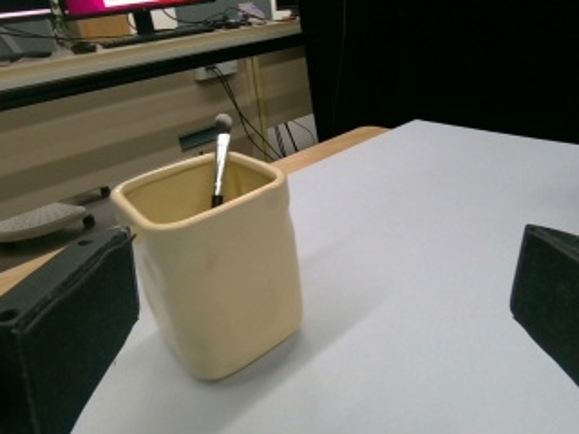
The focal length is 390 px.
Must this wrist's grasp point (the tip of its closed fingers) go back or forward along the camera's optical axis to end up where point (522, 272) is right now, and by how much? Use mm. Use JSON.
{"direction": "back", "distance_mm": 24}

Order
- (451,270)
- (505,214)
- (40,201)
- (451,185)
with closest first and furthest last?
(451,270) → (505,214) → (451,185) → (40,201)

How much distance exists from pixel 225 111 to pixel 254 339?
146.2 cm

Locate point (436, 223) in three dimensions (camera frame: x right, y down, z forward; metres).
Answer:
(0.133, 0.006, 0.358)

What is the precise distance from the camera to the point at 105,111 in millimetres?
1290

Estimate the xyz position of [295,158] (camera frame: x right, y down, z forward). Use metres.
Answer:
(0.009, -0.089, 0.598)

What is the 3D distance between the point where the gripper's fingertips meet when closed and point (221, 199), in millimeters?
144

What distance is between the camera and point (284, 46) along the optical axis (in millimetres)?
1280

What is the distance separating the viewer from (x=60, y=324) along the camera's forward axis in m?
0.06

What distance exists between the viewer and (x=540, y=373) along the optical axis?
0.21 meters

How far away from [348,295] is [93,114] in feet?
4.14

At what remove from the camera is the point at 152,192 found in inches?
9.36

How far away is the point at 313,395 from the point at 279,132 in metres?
1.74

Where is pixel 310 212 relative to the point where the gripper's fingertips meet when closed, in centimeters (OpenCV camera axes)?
(1.4, -1.2, 28.9)

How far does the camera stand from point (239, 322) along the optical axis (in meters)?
0.21

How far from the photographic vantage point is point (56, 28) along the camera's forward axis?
67.34 inches

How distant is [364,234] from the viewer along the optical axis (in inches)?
13.97

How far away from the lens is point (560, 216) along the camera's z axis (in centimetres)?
34.5

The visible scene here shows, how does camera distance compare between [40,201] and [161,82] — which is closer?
[40,201]

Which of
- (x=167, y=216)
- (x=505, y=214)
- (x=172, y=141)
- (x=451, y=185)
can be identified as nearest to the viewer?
(x=167, y=216)

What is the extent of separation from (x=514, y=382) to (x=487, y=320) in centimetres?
4.6

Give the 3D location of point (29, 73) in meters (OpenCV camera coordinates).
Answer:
(-0.743, -0.412, 1.099)

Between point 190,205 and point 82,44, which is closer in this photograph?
point 190,205

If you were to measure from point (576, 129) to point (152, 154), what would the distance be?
133.3 centimetres

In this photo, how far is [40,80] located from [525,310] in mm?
1346

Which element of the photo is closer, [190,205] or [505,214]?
[190,205]

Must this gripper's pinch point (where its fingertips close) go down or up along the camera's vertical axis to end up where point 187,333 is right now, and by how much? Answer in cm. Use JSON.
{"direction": "down", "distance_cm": 5.5}
